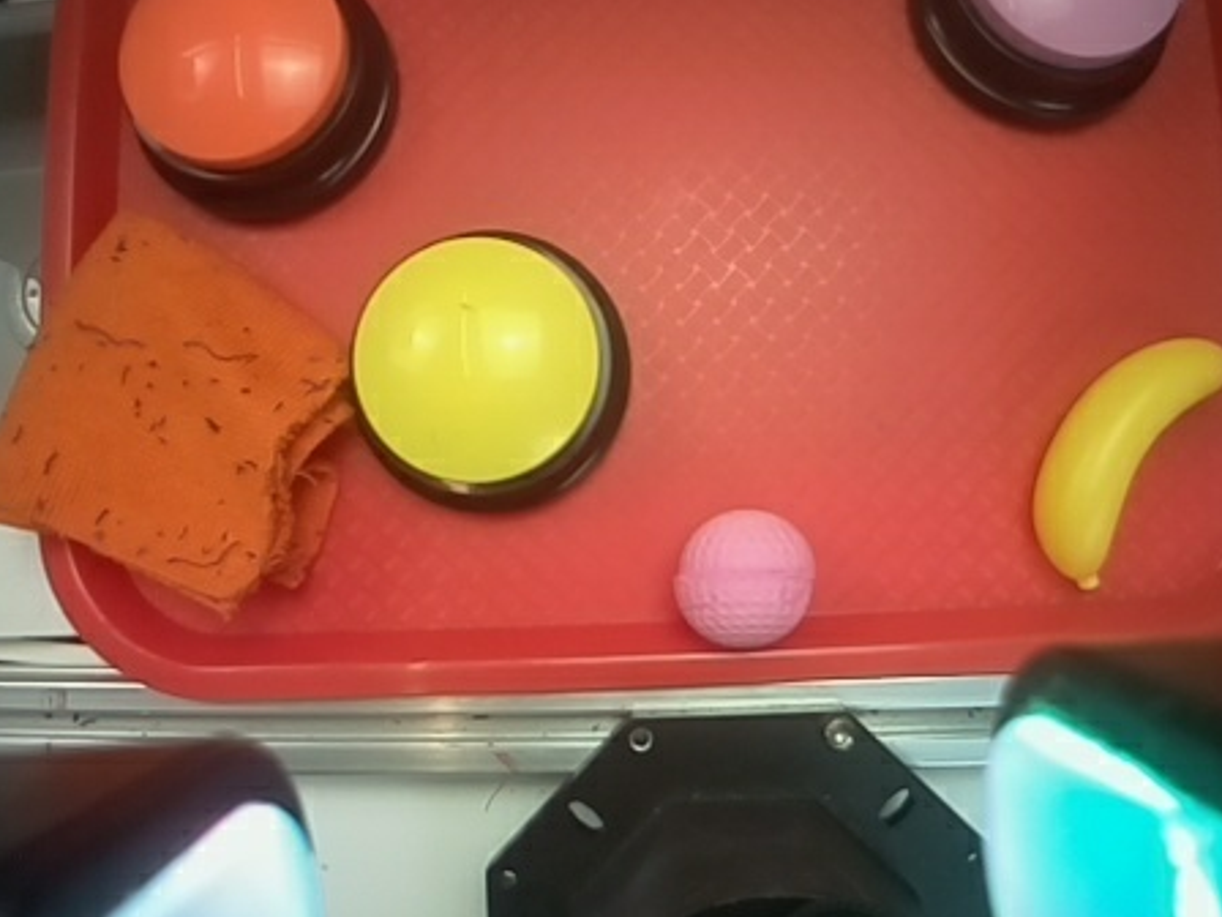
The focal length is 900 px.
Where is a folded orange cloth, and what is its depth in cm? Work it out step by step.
Location: (170, 413)
Edge pixels: (32, 351), (337, 489)
Apparent span = √((337 − 32)² + (489 − 351)²) = 335 px
True span ≈ 9.5 cm
Depth = focal length × true span / apparent span = 900 × 9.5 / 335 = 25.5 cm
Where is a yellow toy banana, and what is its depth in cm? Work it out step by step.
Location: (1122, 457)
Edge pixels: (1046, 554), (1185, 338)
Apparent span = √((1185 − 1046)² + (554 − 338)²) = 257 px
True span ≈ 8.1 cm
Depth = focal length × true span / apparent span = 900 × 8.1 / 257 = 28.4 cm
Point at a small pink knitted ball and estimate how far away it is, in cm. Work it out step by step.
Location: (748, 582)
Edge pixels: (675, 581), (814, 581)
Apparent span = 814 − 675 = 139 px
True span ≈ 4.0 cm
Depth = focal length × true span / apparent span = 900 × 4.0 / 139 = 25.9 cm
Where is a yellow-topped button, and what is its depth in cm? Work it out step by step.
Location: (484, 369)
Edge pixels: (489, 233), (489, 511)
Apparent span = 511 − 233 = 278 px
True span ≈ 8.1 cm
Depth = focal length × true span / apparent span = 900 × 8.1 / 278 = 26.2 cm
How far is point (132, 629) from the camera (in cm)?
26.7
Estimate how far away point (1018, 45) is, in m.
0.268
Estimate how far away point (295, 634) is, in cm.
28.1
